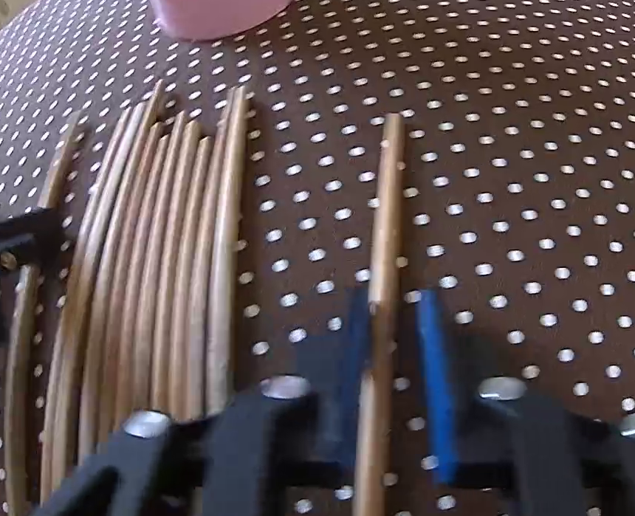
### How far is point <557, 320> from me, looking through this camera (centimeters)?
12.3 cm

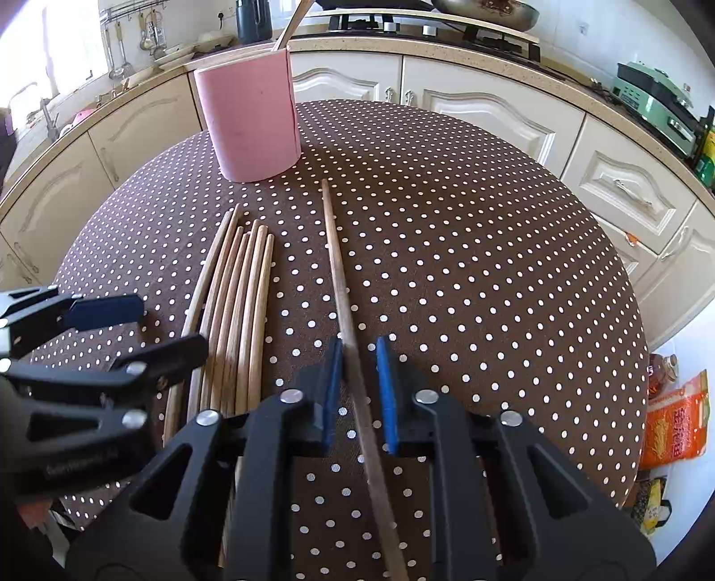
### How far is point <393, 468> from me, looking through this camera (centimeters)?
9.7 cm

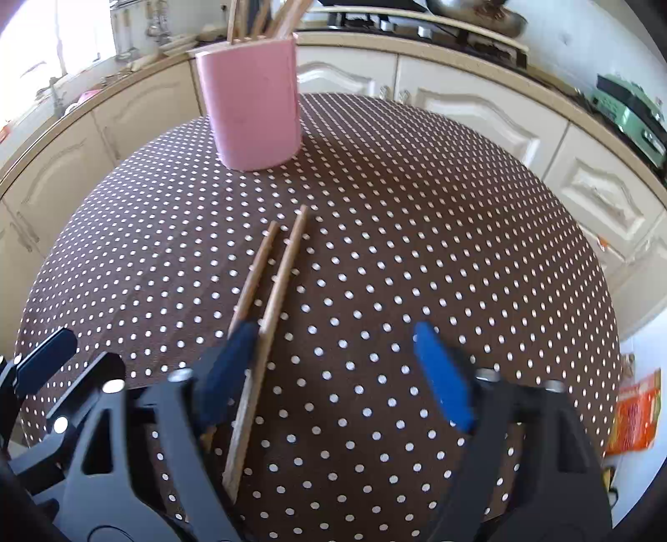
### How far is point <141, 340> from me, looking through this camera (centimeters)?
10.9 cm

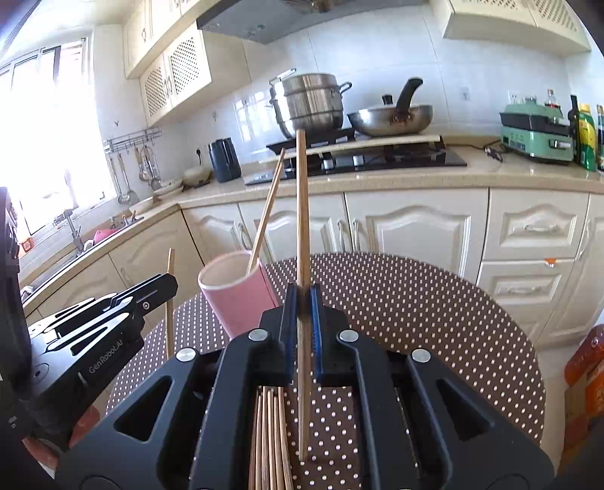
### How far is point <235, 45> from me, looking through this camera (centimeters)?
98.5 cm

